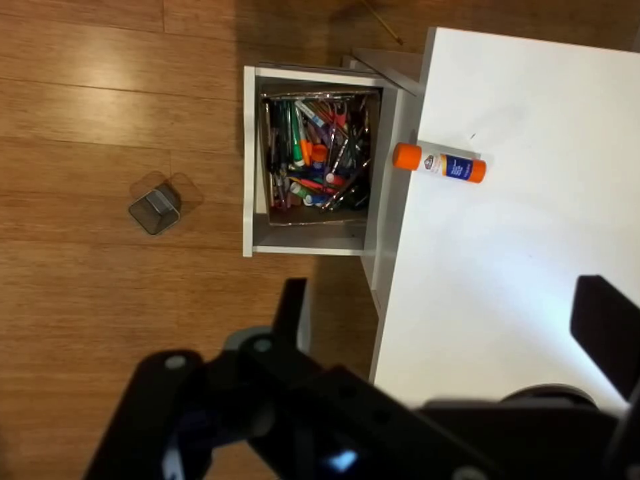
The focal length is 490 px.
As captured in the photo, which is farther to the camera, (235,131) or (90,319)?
(90,319)

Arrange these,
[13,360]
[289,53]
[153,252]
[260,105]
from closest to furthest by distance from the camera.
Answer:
[260,105]
[289,53]
[153,252]
[13,360]

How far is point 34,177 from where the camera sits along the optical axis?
1283mm

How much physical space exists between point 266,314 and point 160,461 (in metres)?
1.46

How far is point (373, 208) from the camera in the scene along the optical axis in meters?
0.84

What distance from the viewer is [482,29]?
47.15 inches

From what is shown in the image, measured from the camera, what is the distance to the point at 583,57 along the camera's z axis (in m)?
0.51

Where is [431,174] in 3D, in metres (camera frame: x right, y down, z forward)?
(0.131, -0.077, 0.565)

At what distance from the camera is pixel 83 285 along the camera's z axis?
4.678 feet

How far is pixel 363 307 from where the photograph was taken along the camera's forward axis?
1.55 metres

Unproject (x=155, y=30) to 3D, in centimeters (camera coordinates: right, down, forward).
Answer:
(-37.9, -48.6, 116.0)

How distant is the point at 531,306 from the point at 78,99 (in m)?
1.12

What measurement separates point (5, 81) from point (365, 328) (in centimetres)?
116.7

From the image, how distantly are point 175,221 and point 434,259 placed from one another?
856mm

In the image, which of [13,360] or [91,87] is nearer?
[91,87]

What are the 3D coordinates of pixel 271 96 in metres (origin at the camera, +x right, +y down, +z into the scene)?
(-0.080, -0.239, 0.821)

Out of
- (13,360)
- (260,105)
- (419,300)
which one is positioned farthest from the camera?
(13,360)

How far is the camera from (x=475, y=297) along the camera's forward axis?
0.64m

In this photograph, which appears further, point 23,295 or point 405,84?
point 23,295

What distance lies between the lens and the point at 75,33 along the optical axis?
3.780 ft

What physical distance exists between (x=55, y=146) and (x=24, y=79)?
16.3 centimetres

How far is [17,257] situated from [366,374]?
109.4 cm

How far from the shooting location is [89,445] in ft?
5.53
